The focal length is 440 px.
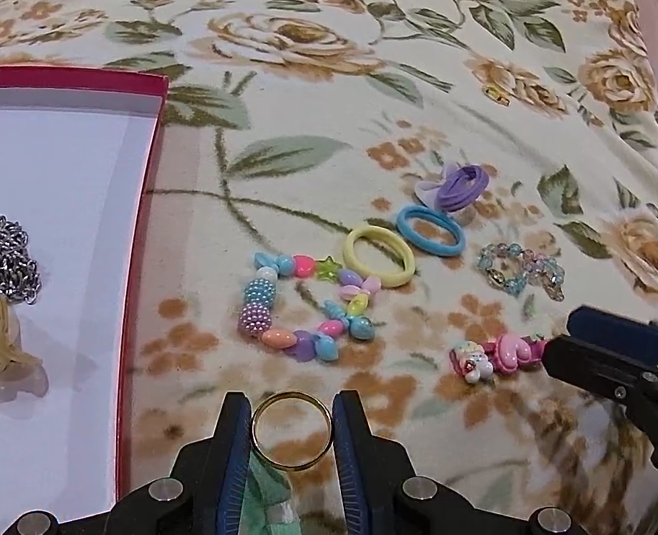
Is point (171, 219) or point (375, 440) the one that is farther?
point (171, 219)

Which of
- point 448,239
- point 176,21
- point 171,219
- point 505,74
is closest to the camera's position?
point 171,219

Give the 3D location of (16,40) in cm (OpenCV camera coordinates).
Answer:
(-25.3, -19.6, 26.6)

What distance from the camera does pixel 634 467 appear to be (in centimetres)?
19.1

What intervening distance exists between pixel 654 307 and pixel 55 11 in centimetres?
56.3

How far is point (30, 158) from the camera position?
199mm

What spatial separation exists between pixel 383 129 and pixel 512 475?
23.6 cm

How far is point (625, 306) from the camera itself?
26.9cm

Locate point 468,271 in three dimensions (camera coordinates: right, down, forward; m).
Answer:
(0.079, 0.002, 0.243)

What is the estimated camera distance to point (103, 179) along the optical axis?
208 mm

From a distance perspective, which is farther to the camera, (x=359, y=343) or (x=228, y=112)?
(x=228, y=112)

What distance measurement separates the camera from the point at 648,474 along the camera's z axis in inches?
7.66

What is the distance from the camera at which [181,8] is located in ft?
1.098

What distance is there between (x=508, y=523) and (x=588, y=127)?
0.569 metres

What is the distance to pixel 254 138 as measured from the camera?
263 millimetres

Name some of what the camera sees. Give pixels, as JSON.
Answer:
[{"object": "red tray", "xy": [133, 232]}, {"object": "glass bead bracelet", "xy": [519, 272]}, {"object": "gold ring", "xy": [290, 400]}, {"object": "purple hair tie", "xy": [462, 178]}, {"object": "chain", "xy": [8, 261]}, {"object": "coloured bead bracelet", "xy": [300, 304]}]

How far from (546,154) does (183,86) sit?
298 mm

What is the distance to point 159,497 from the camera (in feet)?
0.237
